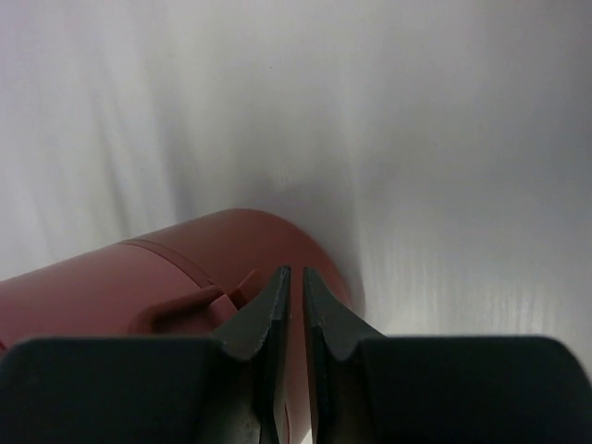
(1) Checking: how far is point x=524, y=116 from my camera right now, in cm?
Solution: 15.2 cm or so.
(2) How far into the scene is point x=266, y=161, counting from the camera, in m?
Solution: Around 0.229 m.
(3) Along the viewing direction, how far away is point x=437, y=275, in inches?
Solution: 7.5 in.
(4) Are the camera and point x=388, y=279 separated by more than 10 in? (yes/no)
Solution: No
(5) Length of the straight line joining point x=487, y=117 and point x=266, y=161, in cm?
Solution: Close to 12.5 cm.
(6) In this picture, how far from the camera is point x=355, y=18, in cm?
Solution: 17.7 cm from the camera.
